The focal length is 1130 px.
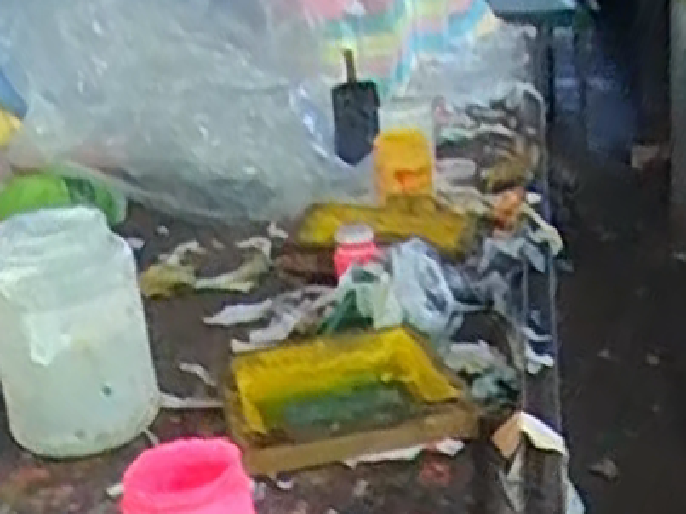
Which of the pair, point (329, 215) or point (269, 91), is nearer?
point (329, 215)

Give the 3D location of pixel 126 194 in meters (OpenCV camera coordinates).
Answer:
(-0.419, -0.120, 2.214)

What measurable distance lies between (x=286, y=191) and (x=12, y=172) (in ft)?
1.581

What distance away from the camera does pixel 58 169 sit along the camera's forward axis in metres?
2.021

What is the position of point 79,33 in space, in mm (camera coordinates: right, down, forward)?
(-515, -437, 2240)

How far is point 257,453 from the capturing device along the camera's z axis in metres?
1.153

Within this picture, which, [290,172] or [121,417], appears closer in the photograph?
[121,417]

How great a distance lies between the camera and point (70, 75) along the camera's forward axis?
84.74 inches

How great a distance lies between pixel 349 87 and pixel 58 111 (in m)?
0.605

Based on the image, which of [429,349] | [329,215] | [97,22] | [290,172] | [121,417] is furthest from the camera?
[97,22]

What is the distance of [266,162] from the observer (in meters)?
2.028

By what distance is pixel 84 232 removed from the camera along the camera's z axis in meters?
1.224

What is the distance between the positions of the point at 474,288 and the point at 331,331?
253mm

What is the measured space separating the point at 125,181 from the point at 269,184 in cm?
31.3

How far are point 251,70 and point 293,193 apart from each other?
0.927ft

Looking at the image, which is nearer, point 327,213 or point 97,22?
point 327,213

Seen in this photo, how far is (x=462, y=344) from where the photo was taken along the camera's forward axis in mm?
1398

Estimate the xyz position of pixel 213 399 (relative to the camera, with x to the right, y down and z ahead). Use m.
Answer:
(-0.152, 0.167, 1.328)

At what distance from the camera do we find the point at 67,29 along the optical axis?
224.5cm

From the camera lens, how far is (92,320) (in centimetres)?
119.3

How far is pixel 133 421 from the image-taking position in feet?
4.111

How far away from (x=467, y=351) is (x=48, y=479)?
0.514 m

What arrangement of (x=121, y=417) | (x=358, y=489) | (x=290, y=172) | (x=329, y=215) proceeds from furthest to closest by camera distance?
(x=290, y=172)
(x=329, y=215)
(x=121, y=417)
(x=358, y=489)
